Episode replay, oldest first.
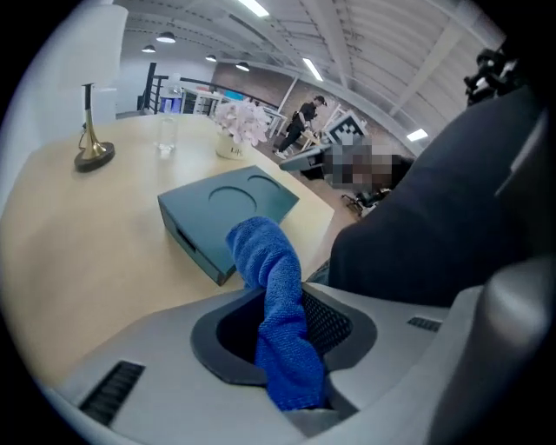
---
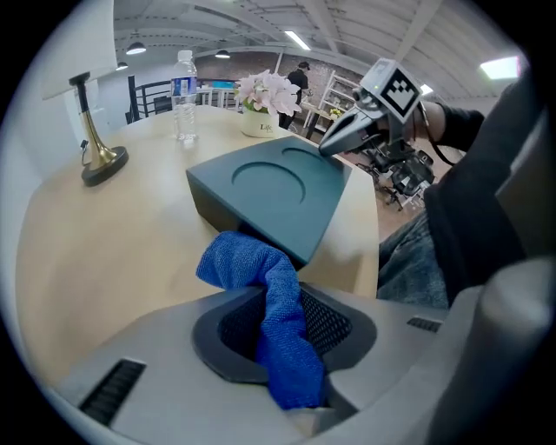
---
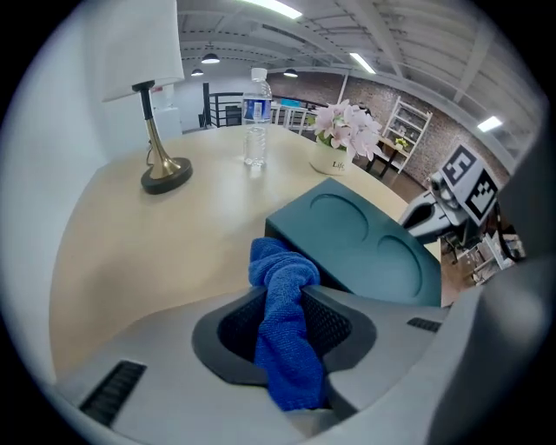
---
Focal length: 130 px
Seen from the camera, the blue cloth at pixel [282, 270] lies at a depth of 0.10 meters.
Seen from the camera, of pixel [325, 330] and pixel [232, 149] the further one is pixel [232, 149].
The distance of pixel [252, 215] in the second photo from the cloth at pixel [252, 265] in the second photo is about 0.04 meters.
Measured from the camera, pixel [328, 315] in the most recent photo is 0.07 meters away.
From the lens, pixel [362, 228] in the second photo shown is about 0.24 meters away.
